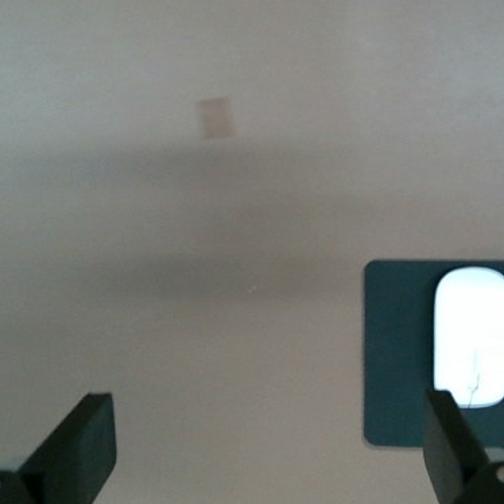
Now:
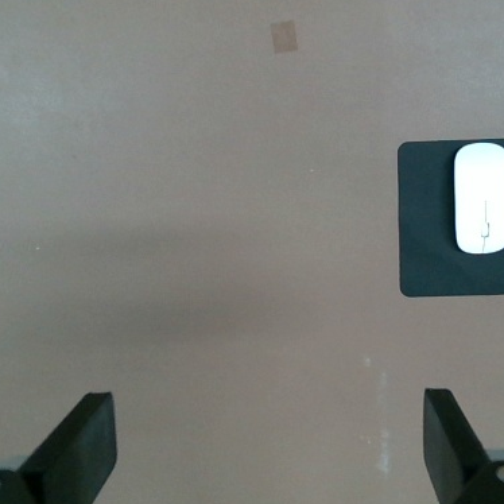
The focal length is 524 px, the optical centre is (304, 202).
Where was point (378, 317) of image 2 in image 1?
[334, 467]
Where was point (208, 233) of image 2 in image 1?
[123, 357]
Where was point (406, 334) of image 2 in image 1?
[369, 490]
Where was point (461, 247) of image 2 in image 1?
hidden
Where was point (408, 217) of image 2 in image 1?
[375, 352]
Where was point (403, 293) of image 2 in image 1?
[367, 440]
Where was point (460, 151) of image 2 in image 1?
[445, 278]
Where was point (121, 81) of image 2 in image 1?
[11, 167]
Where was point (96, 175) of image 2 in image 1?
out of view
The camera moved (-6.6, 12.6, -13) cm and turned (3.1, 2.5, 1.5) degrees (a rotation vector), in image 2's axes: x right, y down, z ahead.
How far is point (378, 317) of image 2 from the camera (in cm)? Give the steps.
In image 1: (334, 467)
Lens distortion: small
With the camera's turn undone = (334, 467) rotated by (-3.1, -2.5, -1.5) degrees = (319, 502)
Disparity in y = 502 - 317 = 185 px
Pixels from centre = 502 - 202 = 300 px
Depth = (focal length * move down - pixels from centre * move ahead) / disparity = (524 * 12.6 - 300 * (-13)) / 185 = (6602.4 - (-3900)) / 185 = 10502.4 / 185 = 56.8 cm
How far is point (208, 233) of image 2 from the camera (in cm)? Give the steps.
In image 1: (123, 357)
Lens distortion: small
With the camera's turn undone = (123, 357) rotated by (-3.1, -2.5, -1.5) degrees = (98, 396)
Disparity in y = 396 - 233 = 163 px
Pixels from centre = 396 - 202 = 194 px
Depth = (focal length * move down - pixels from centre * move ahead) / disparity = (524 * 12.6 - 194 * (-13)) / 163 = (6602.4 - (-2522)) / 163 = 9124.4 / 163 = 56.0 cm
